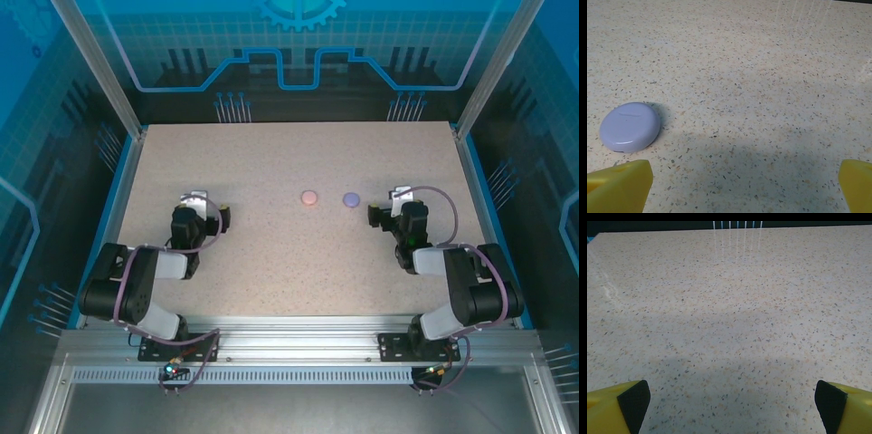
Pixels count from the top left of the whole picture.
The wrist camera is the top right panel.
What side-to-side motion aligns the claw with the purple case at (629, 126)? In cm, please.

9.8cm to the left

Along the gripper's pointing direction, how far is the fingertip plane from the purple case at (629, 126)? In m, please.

Approximately 0.065m

